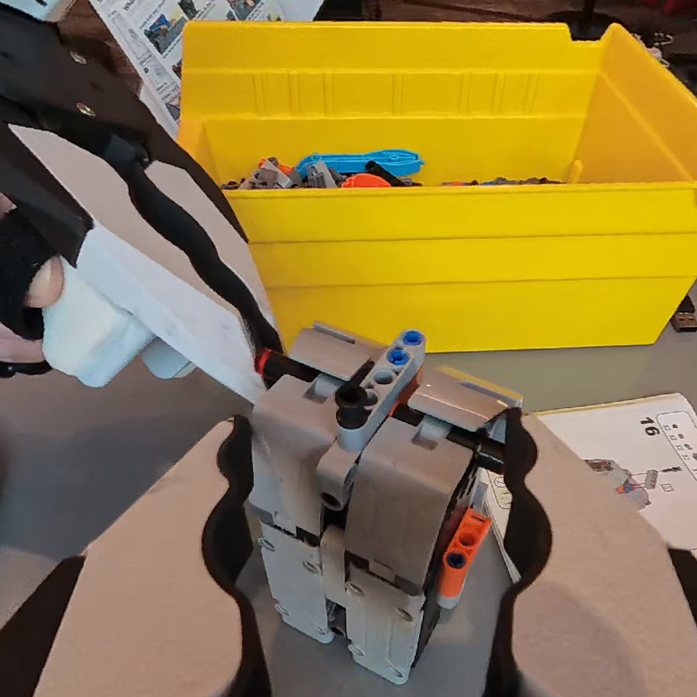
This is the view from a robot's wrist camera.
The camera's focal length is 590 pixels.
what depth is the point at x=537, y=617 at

2.8 in.

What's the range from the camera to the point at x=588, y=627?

2.7 in.

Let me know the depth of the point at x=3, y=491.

10.7 in.

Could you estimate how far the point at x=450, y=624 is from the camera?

8.4 in.

